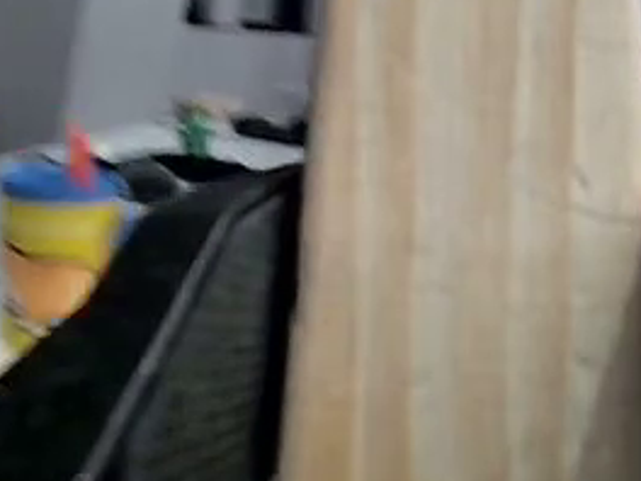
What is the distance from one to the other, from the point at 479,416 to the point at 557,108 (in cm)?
3.1

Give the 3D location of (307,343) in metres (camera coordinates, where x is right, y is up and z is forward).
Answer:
(-0.001, -0.010, 0.075)

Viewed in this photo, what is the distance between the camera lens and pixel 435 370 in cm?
7.1

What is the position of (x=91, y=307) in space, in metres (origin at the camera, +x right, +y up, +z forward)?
(-0.018, -0.005, 0.065)

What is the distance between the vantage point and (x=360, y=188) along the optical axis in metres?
0.074

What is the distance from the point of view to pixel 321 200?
75 millimetres

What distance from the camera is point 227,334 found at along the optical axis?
6.7cm

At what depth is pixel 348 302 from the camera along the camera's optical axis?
0.241ft

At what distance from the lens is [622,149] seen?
71 millimetres

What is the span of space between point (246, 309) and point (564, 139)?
0.035m

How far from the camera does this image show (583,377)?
0.227ft

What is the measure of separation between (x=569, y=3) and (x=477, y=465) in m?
0.048

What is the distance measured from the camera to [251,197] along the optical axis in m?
0.075

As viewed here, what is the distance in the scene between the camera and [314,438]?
7.4cm

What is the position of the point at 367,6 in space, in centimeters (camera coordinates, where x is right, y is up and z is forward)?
(0.5, 2.5, 7.7)

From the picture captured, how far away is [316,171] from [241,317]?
0.016m
